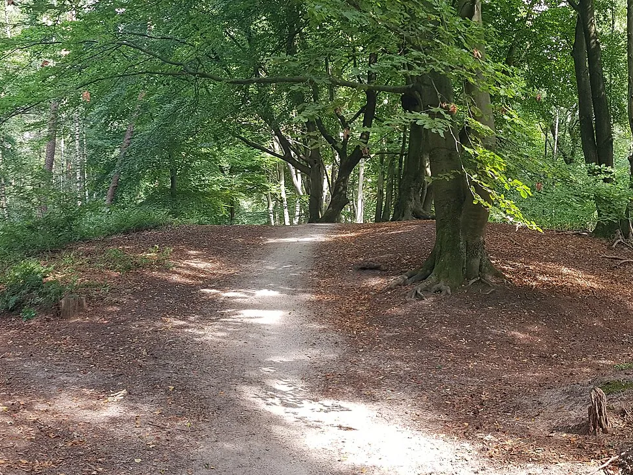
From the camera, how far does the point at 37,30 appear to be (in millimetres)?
11132

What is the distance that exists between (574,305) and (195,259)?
23.6 ft

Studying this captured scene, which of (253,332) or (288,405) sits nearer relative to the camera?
(288,405)

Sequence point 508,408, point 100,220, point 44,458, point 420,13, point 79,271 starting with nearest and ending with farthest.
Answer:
point 44,458
point 508,408
point 420,13
point 79,271
point 100,220

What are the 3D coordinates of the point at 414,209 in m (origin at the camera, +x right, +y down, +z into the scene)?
(2.73, -0.77, 18.21)

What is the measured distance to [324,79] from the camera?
9.23 meters

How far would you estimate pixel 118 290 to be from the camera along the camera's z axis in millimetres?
10898

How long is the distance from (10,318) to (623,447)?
8637mm

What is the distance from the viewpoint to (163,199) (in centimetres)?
2315

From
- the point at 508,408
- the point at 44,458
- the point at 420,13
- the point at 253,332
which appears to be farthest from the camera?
the point at 253,332

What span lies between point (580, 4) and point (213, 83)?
27.0 ft

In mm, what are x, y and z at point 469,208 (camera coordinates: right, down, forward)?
(2444, -463, 10470)

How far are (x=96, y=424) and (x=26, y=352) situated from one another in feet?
9.05

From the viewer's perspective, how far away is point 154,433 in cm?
589

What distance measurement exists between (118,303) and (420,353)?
4.82m

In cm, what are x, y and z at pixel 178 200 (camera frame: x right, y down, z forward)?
(-480, -128, 2311)

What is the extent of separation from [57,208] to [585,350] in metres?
10.9

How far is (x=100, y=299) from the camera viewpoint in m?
10.4

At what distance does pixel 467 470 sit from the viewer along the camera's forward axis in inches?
201

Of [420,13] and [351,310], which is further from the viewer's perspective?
[351,310]

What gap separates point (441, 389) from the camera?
282 inches

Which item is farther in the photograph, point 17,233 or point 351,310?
point 17,233

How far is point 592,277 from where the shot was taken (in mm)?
11264
